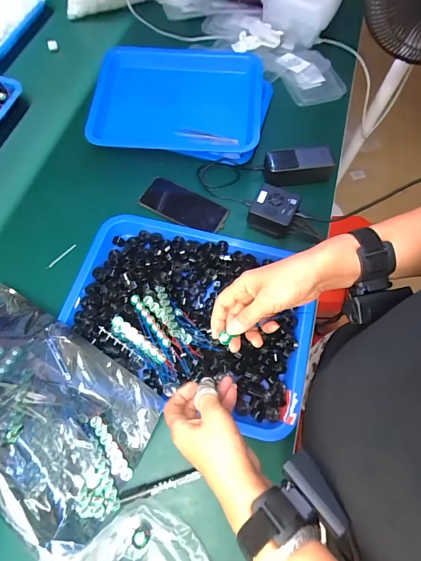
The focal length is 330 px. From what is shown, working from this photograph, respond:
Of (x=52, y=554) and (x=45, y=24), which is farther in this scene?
(x=45, y=24)

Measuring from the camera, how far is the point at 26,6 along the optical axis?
734mm

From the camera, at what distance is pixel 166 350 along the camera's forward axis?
48.7cm

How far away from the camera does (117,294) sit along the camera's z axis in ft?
1.73

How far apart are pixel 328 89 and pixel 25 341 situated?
780 millimetres

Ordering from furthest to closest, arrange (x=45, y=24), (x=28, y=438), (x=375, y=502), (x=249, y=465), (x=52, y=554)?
(x=45, y=24)
(x=28, y=438)
(x=52, y=554)
(x=249, y=465)
(x=375, y=502)

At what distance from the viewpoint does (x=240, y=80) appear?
0.68 meters

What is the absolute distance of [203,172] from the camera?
0.67 meters

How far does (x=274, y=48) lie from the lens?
773 millimetres

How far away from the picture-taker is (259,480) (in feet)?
0.97

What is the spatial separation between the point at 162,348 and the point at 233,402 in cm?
14.0

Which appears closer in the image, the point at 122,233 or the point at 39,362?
the point at 39,362

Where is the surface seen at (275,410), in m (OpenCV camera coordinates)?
(0.095, 0.189, 0.485)

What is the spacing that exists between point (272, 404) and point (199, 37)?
2.627ft

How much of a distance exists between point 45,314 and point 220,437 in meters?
0.35

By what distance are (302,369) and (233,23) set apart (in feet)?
2.50

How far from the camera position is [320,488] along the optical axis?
0.30 m

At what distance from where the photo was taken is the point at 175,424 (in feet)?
1.15

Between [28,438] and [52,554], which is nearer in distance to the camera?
[52,554]

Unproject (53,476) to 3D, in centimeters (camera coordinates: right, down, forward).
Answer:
(-21.2, 26.5, 45.2)

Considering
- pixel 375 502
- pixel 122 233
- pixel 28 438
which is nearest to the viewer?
pixel 375 502

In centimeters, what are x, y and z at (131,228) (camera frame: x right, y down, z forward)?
(-14.2, -9.3, 60.1)

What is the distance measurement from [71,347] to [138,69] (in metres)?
0.56
